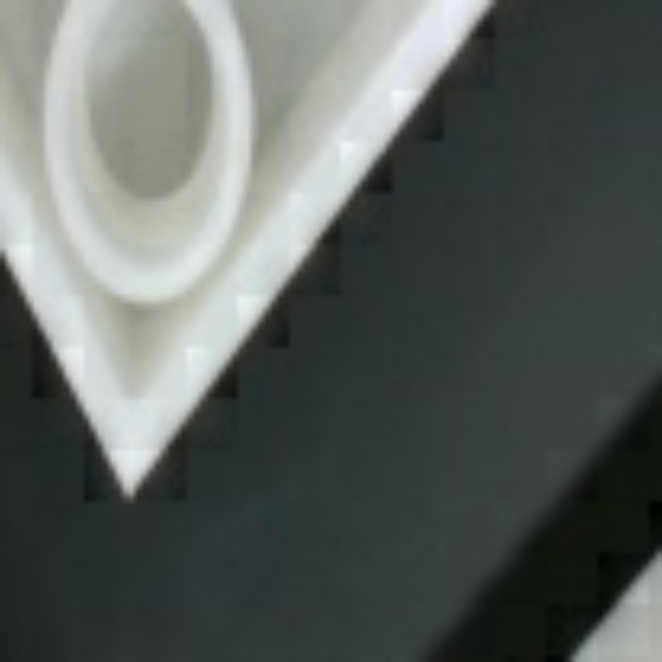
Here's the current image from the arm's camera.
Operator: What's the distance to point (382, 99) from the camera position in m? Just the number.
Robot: 0.155
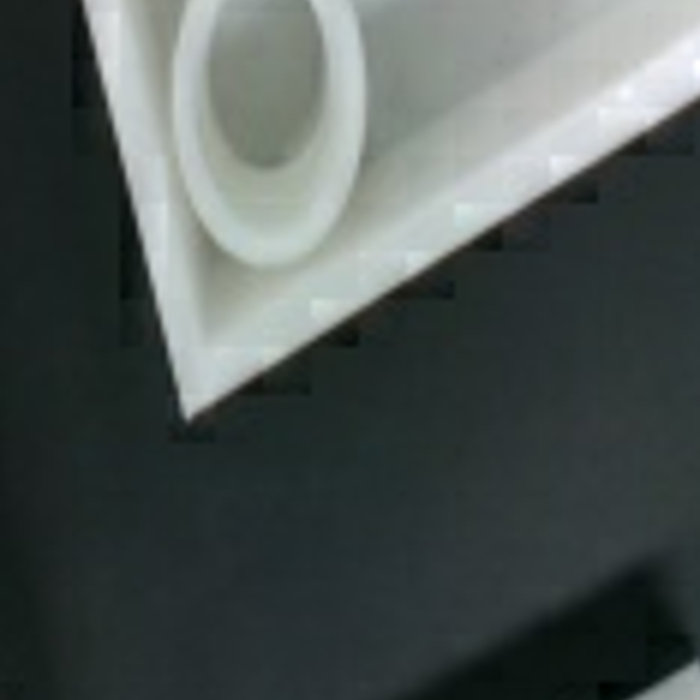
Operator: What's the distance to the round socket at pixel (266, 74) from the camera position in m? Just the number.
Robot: 0.181
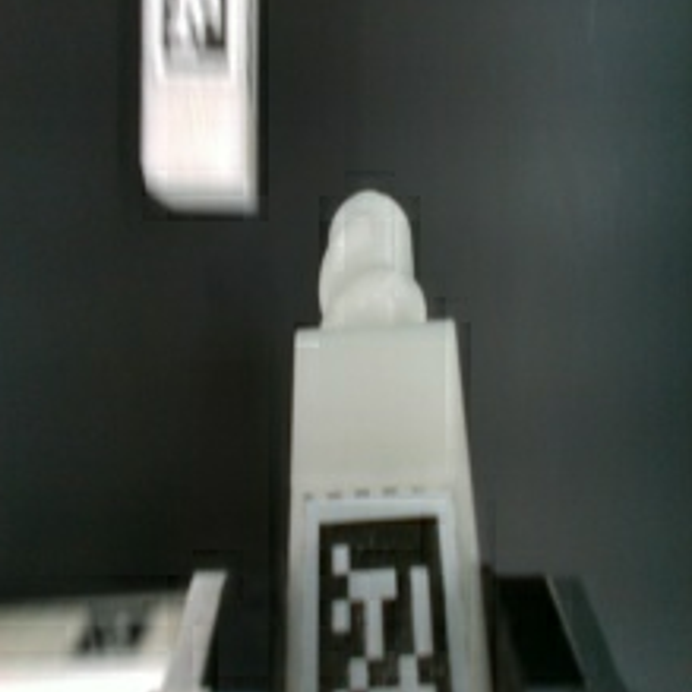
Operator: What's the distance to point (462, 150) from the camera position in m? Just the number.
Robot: 0.185
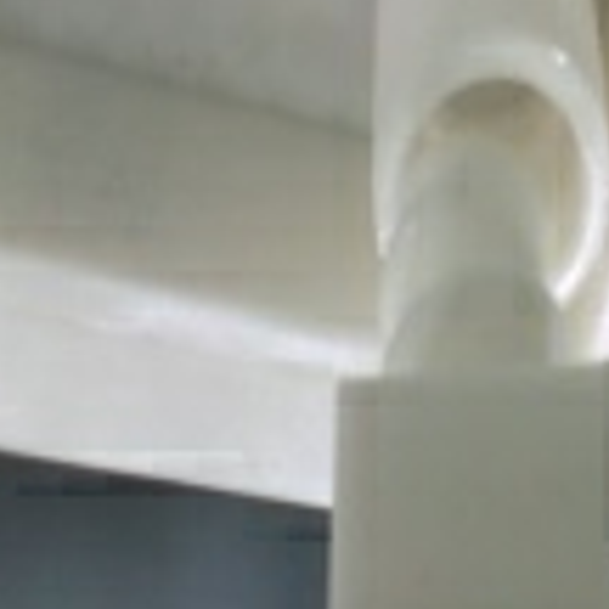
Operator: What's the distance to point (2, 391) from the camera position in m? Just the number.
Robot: 0.145
